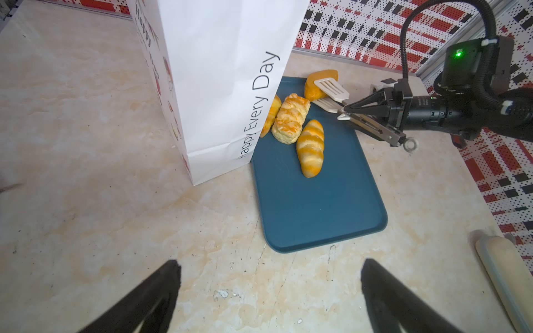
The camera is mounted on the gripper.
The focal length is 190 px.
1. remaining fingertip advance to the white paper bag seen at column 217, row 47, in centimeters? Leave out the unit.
9.9
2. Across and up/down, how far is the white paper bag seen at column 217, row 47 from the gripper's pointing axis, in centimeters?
left 3.7, up 9.8
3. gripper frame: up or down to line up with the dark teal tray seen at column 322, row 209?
down
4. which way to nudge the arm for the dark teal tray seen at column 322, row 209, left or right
right
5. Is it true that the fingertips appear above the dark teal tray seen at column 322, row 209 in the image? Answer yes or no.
No.
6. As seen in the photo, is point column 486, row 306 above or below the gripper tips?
Below.
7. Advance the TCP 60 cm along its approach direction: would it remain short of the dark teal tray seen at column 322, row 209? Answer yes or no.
No.
